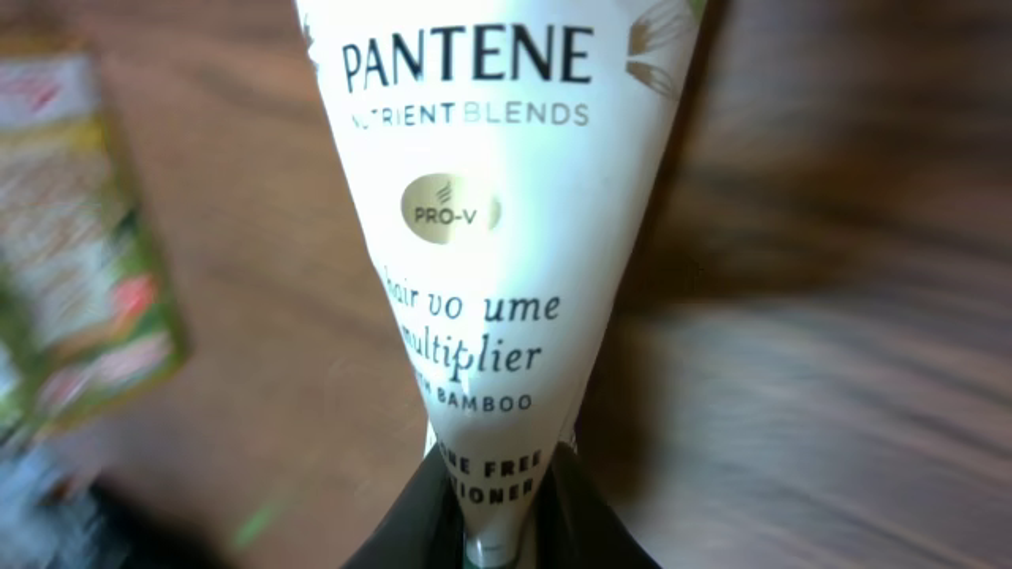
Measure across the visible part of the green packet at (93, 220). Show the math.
Real span ≈ 13.1 cm
Opposite edges: (93, 60), (93, 413)
Span in the image = 413 − 60 = 353 px
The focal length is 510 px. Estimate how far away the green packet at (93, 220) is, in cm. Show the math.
Distance = focal length × real span ÷ span in the image = 510 × 13.1 ÷ 353 = 18.9 cm
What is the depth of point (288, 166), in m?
0.141
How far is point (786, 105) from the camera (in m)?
0.079
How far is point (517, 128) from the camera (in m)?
0.061
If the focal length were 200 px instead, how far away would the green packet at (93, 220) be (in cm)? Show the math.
Distance = focal length × real span ÷ span in the image = 200 × 13.1 ÷ 353 = 7.4 cm
